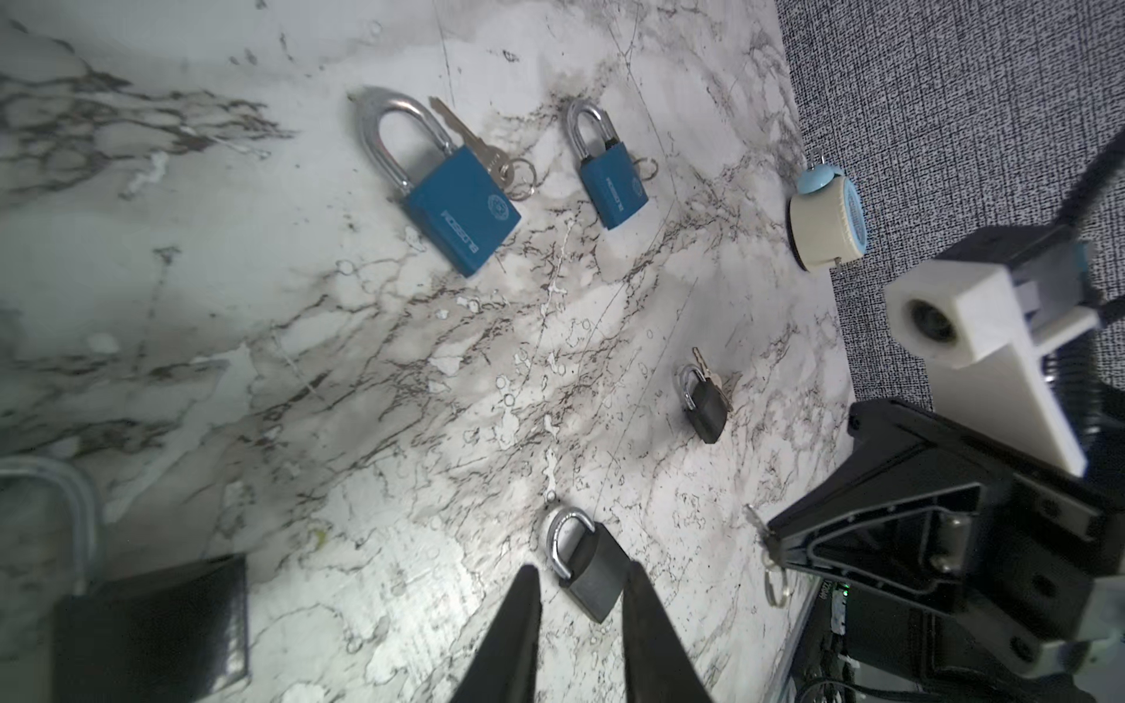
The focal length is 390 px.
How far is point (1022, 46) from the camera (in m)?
0.40
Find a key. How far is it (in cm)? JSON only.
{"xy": [494, 159], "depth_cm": 17.7}
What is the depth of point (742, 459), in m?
0.31
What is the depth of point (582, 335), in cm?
20.6
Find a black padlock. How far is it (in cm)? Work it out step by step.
Position in the image: (595, 574)
Edges: (560, 586), (612, 536)
Span in the image = √((612 - 560)² + (586 - 536)²) = 72 px
Real span ≈ 3.1 cm
Depth = focal length × real span / span in the image = 390 × 3.1 / 72 = 16.8 cm
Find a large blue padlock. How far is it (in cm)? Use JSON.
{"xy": [463, 211], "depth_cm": 15.0}
